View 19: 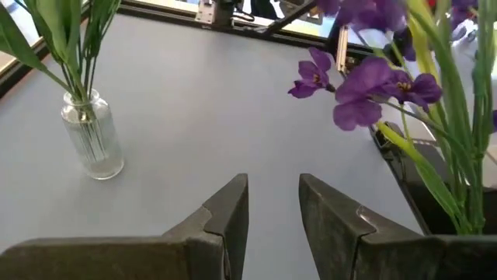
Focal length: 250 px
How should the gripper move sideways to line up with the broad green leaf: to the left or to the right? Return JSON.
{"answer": "left"}

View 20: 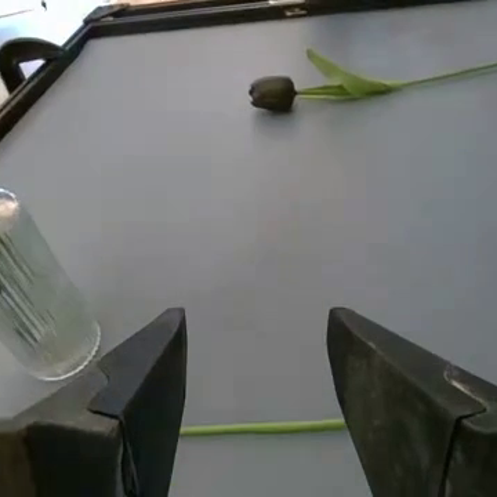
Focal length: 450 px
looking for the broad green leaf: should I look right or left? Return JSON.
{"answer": "right"}

